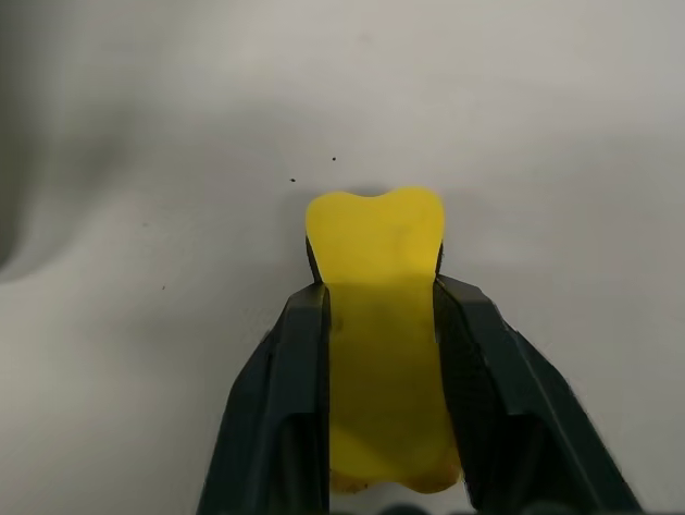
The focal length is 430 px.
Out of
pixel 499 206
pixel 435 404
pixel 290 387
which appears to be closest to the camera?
pixel 290 387

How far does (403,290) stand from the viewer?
0.312ft

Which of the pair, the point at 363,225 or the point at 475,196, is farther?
the point at 475,196

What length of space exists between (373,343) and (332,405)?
15 mm

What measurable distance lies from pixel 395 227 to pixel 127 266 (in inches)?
3.12

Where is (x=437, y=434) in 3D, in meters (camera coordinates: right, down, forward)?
(0.018, 0.034, 0.083)

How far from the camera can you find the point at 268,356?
0.232 feet

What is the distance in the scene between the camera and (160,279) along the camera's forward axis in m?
0.12

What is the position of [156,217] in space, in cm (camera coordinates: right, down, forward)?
(-5.7, -1.2, 12.9)

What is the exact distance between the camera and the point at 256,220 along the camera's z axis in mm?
132

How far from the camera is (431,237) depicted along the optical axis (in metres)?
0.10

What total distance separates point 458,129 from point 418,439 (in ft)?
0.34

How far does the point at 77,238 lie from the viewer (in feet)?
0.41

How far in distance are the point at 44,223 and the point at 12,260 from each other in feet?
0.04

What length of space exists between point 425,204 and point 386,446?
5.6 centimetres

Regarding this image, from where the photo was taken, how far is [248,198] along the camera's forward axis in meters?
0.13

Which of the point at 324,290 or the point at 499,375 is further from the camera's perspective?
the point at 324,290

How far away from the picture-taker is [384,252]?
0.10m

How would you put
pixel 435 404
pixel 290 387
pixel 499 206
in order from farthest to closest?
pixel 499 206 → pixel 435 404 → pixel 290 387

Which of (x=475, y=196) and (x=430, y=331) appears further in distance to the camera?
(x=475, y=196)

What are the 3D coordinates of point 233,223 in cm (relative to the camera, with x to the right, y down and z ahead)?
(-3.4, -1.0, 13.1)

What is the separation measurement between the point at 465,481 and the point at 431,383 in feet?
0.06

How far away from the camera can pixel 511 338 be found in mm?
71
